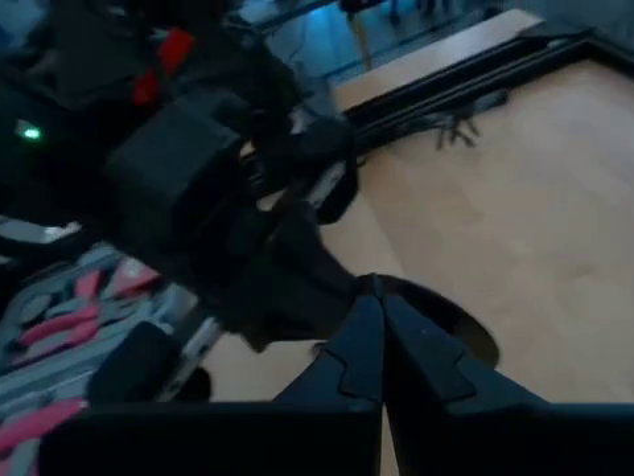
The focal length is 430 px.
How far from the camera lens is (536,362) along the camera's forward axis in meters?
0.266

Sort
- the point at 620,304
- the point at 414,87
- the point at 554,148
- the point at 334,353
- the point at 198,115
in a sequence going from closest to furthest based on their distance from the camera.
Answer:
1. the point at 334,353
2. the point at 198,115
3. the point at 620,304
4. the point at 554,148
5. the point at 414,87

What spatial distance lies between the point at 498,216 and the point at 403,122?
16.3cm

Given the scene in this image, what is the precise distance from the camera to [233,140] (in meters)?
0.175

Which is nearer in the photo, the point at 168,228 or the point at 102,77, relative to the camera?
the point at 168,228

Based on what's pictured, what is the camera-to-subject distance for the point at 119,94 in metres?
0.201

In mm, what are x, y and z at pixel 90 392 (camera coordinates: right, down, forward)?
(-85, 58, 166)

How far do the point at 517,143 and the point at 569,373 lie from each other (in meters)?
0.235

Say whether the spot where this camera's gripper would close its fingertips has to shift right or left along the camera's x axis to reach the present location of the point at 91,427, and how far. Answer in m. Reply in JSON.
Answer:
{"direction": "left", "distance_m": 0.035}

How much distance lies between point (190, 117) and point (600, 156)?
35.0cm

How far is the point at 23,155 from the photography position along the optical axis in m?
0.181

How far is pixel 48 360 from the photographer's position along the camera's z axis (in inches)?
15.61

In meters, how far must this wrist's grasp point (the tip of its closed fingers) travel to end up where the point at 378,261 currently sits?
0.263

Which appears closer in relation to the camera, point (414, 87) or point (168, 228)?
point (168, 228)

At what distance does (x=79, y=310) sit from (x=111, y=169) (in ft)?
1.035

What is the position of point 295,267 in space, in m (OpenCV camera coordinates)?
(-0.009, 0.014, 0.197)

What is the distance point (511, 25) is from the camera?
54.1 centimetres

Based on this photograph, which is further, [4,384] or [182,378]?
[4,384]

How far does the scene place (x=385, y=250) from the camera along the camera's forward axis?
1.225 feet

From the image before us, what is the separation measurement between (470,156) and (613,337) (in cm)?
21.5

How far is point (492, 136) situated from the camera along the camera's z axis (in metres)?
0.424

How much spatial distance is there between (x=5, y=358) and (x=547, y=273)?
1.597 feet

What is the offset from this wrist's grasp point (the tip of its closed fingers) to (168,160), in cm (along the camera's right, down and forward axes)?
(-7.4, -4.9, 6.0)

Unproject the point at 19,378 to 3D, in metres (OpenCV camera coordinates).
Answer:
(-0.262, 0.124, 0.391)

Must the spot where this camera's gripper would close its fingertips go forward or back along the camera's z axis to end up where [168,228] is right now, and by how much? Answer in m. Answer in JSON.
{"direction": "forward", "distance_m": 0.069}

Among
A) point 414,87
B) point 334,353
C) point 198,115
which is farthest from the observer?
point 414,87

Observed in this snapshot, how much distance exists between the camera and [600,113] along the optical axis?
0.393 metres
